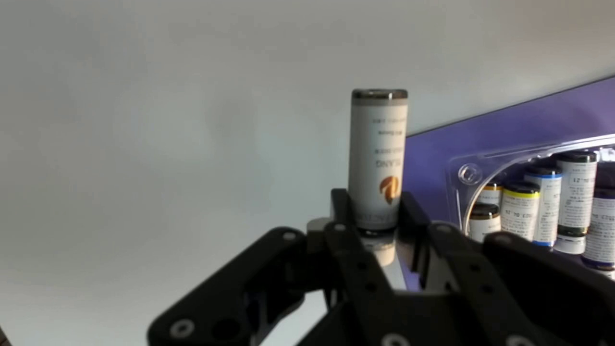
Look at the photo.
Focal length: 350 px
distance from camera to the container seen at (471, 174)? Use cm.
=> 23.2
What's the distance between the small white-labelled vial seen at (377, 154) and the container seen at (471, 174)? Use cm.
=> 11.7
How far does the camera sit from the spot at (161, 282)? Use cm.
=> 32.6
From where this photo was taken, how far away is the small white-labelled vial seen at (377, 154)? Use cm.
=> 14.5
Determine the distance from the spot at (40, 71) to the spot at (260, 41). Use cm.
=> 18.9
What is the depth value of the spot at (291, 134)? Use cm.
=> 29.4
